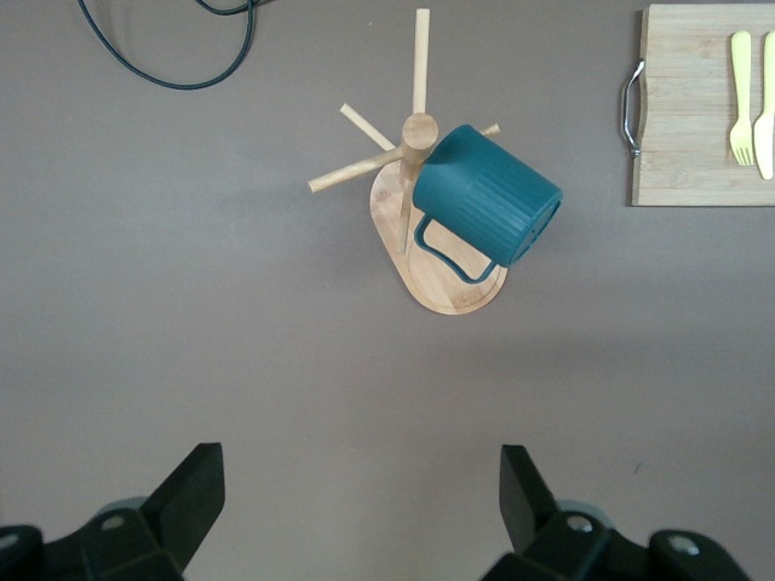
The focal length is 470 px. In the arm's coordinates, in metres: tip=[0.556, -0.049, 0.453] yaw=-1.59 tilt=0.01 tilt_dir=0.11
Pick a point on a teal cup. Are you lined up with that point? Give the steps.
Teal cup: pixel (475, 188)
Where the gripper would land: (384, 316)
Gap right in the picture: about 0.076 m
Gap up in the picture: about 0.127 m
Picture right, in the arm's axes = (cos(yaw), sin(yaw)) = (cos(-1.59), sin(-1.59)) = (-0.019, -1.000)
Picture up, in the arm's axes = (-sin(yaw), cos(yaw)) = (1.000, -0.019)
Move = gap right * picture right + gap up * picture up = 0.076 * (-0.019, -1.000) + 0.127 * (1.000, -0.019) = (0.126, -0.078) m
Target = tip + move = (0.556, -0.049) + (0.126, -0.078) = (0.682, -0.127) m
Distance to move = sqrt(0.126^2 + (-0.078)^2) = 0.148 m
Lined up (within 0.02 m)? 0.148 >= 0.02, so no
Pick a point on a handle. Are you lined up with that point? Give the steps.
Handle: pixel (418, 236)
Where the gripper would land: (384, 316)
Gap right in the picture: about 0.035 m
Gap up in the picture: about 0.094 m
Picture right, in the arm's axes = (cos(yaw), sin(yaw)) = (cos(-1.59), sin(-1.59)) = (-0.019, -1.000)
Picture up, in the arm's axes = (-sin(yaw), cos(yaw)) = (1.000, -0.019)
Move = gap right * picture right + gap up * picture up = 0.035 * (-0.019, -1.000) + 0.094 * (1.000, -0.019) = (0.093, -0.037) m
Target = tip + move = (0.556, -0.049) + (0.093, -0.037) = (0.649, -0.086) m
Distance to move = sqrt(0.093^2 + (-0.037)^2) = 0.100 m
Lined up (within 0.02 m)? 0.100 >= 0.02, so no
